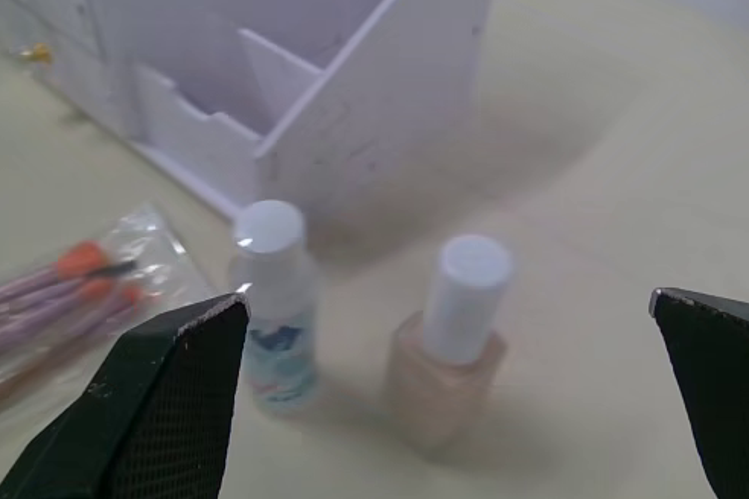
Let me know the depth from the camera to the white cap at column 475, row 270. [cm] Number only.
18.5

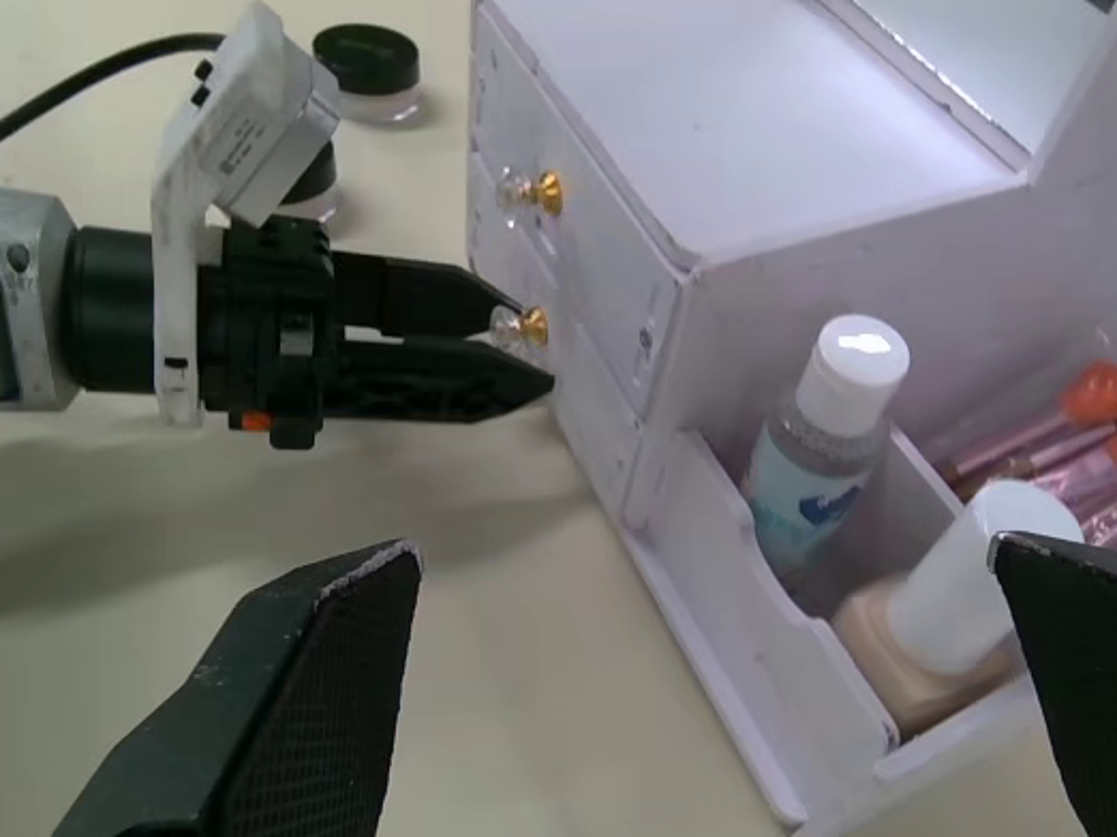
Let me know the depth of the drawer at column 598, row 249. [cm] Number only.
24.3

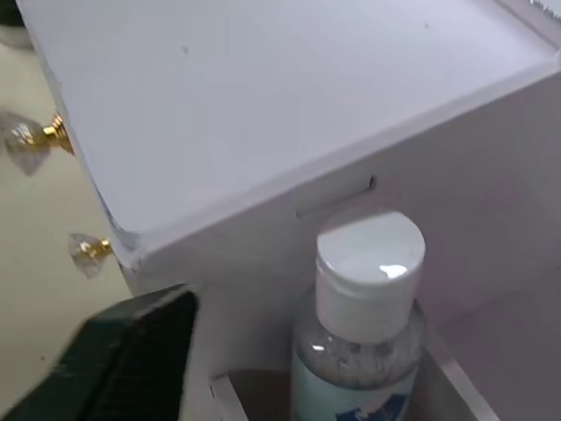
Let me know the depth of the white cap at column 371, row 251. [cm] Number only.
11.3

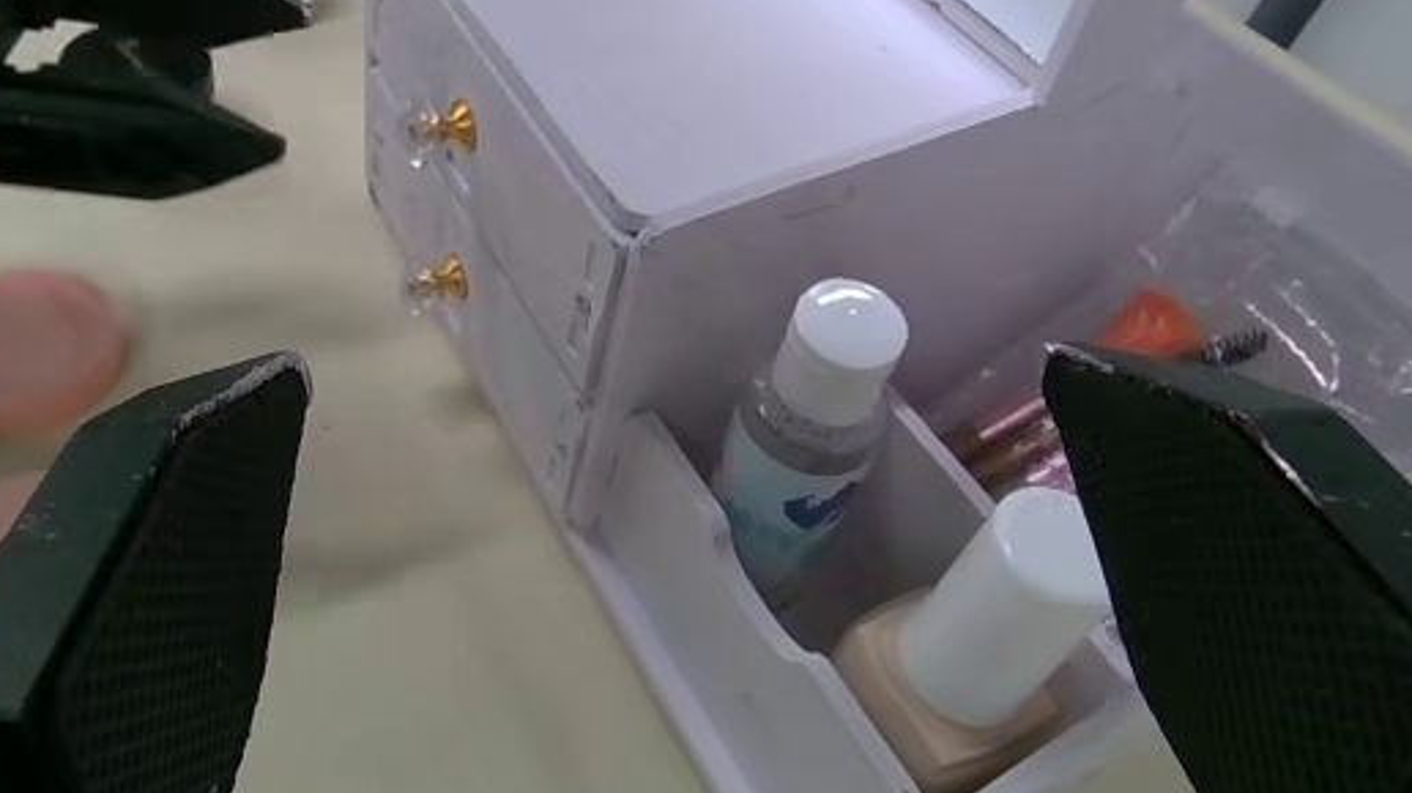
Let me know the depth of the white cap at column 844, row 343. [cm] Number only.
20.9

